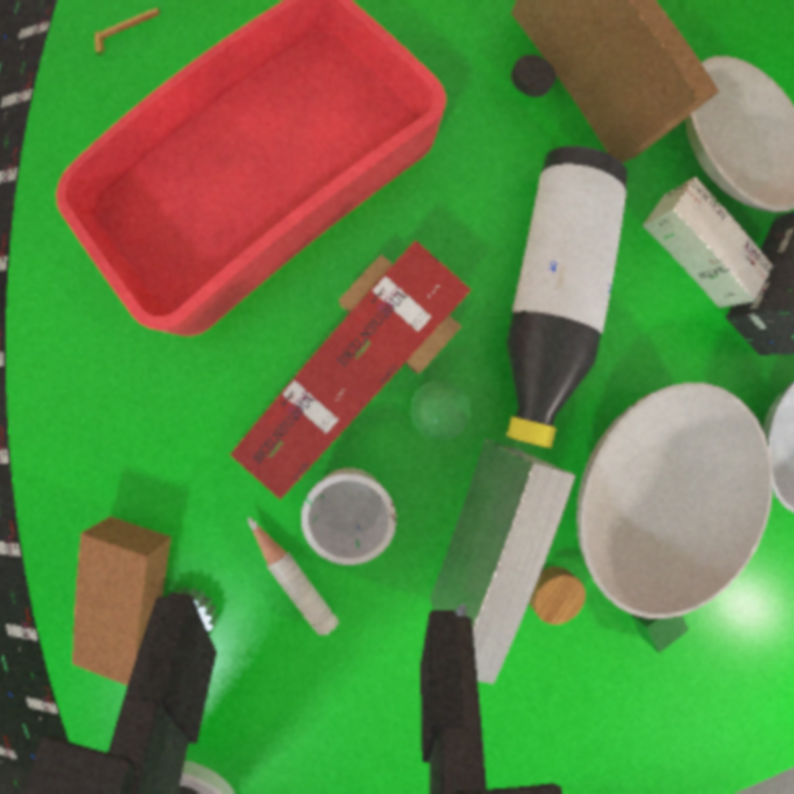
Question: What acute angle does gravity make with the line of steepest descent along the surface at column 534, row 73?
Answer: 89 degrees

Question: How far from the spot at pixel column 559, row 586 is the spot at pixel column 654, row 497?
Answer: 10 centimeters

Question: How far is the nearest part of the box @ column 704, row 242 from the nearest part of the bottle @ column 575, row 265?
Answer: 4 centimeters

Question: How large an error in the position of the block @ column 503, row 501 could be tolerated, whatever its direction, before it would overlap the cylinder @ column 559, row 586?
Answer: 5 centimeters

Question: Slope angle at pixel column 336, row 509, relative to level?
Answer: 1 degree

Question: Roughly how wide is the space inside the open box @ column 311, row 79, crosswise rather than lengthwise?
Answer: 13 centimeters

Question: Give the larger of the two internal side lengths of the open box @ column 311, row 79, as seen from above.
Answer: 23 centimeters

